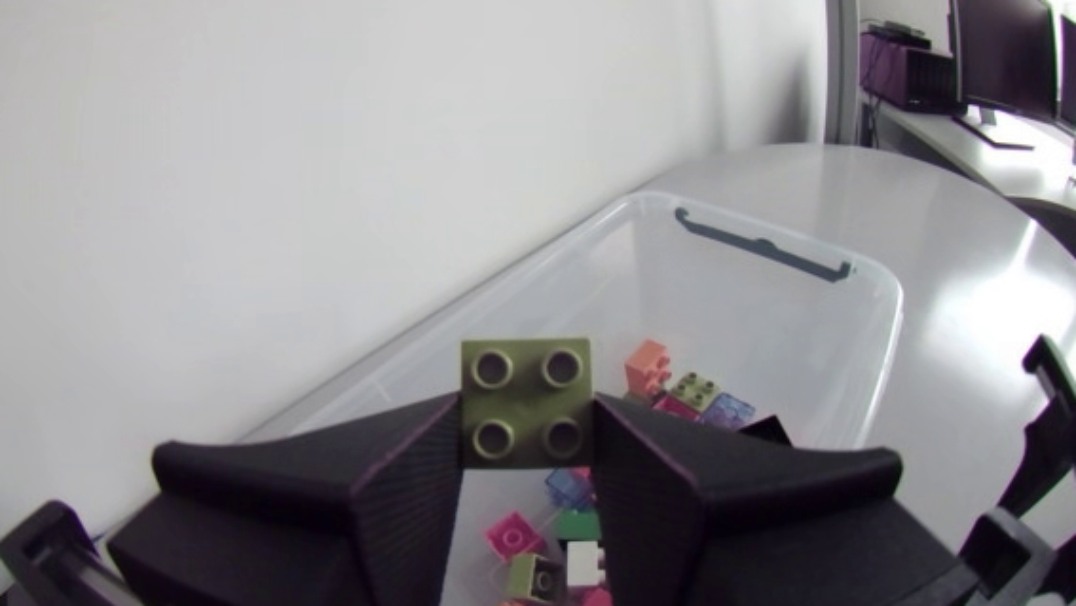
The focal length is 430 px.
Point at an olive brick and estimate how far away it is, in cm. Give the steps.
Pixel: (526, 396)
Edges: (526, 339), (526, 468)
Size in the image = 468 - 339 = 129 px
True size ≈ 3.1 cm
Depth = focal length · true size / size in the image = 430 · 3.1 / 129 = 10.3 cm
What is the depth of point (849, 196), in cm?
53.2
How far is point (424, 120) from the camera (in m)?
0.431
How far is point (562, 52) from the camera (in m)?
0.498
